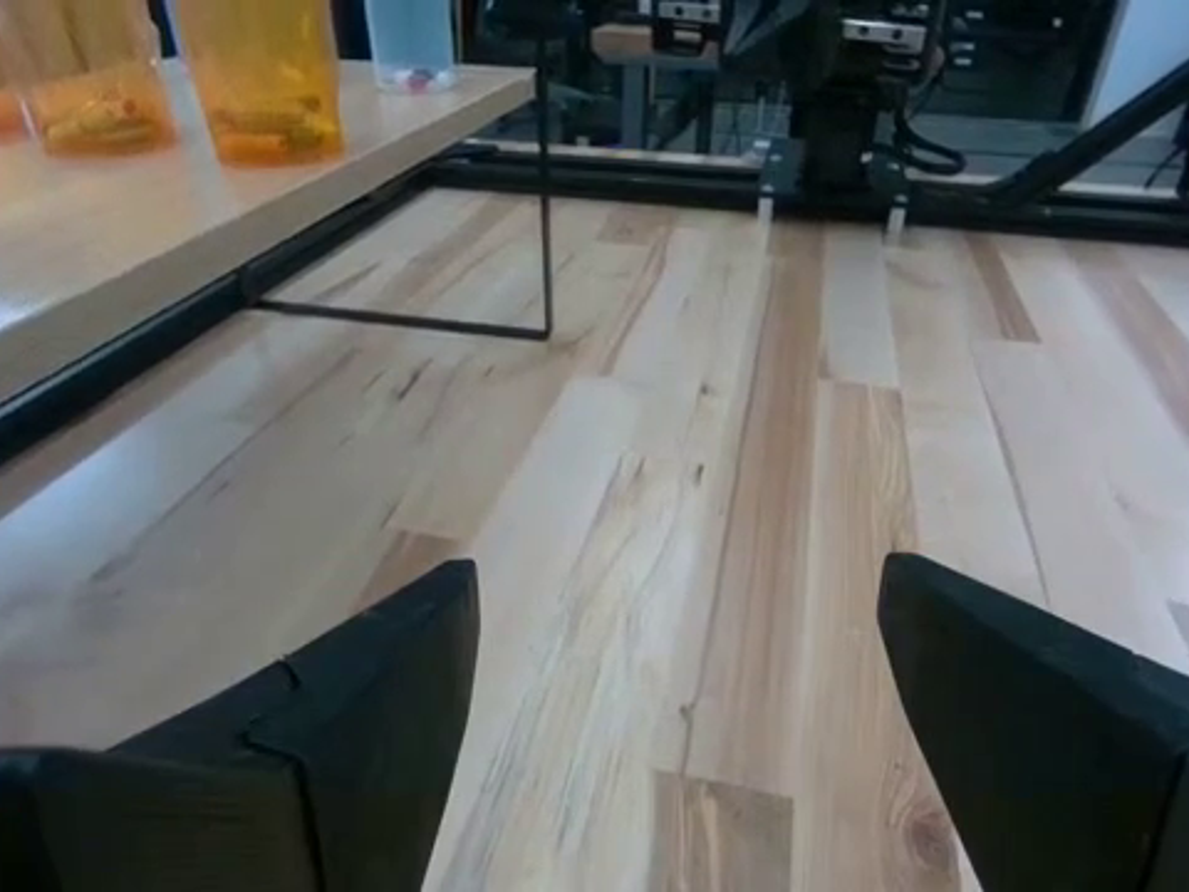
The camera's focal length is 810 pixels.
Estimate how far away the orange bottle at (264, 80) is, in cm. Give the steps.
Real span ≈ 4.1 cm
Opposite edges: (196, 84), (334, 76)
Span in pixels = √((334 - 196)² + (84 - 76)²) = 138 px
Depth = focal length × real span / span in pixels = 810 × 4.1 / 138 = 24.1 cm
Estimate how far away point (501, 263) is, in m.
0.585
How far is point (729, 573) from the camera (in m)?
0.310
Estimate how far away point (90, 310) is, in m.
0.159
